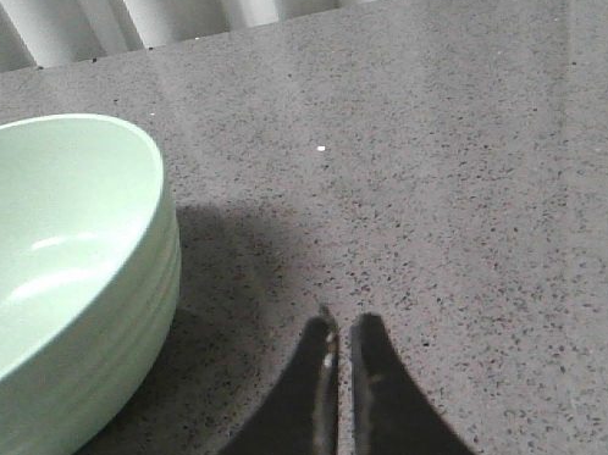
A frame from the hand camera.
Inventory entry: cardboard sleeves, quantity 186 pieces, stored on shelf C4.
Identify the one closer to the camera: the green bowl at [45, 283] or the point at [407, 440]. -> The point at [407, 440].
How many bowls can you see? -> There is one bowl in view.
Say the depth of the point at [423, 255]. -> Approximately 30.9cm.
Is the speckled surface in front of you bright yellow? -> No, it's grey.
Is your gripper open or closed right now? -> My gripper looks closed, with its dark fingers meeting in the middle.
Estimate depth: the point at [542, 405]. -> Approximately 23.3cm.
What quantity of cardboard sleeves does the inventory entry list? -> The entry lists 186 pieces.
